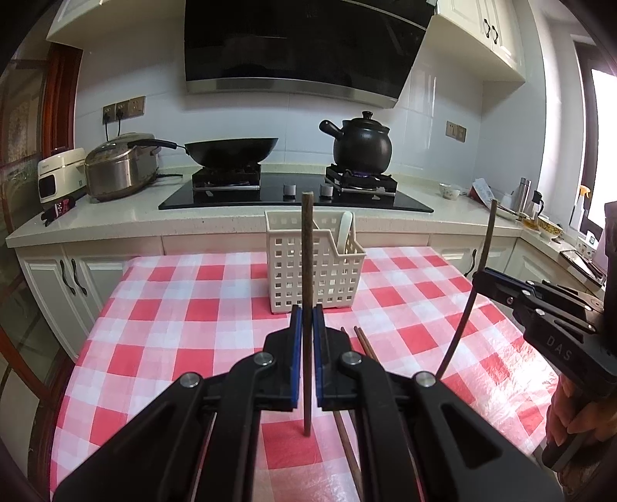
* **camera range to the point at <478, 84>:** 0.921 metres.
* **range to the point at <418, 99>:** 0.963 metres.
* **distance camera to the point at <484, 230>:** 0.667 metres.
* **distance from camera to the point at <259, 288>:** 0.433 metres.
* **further back: the point at <176, 364> or the point at <287, 100>:** The point at <287, 100>.
* **distance from camera to the point at <365, 194>:** 0.752 metres.
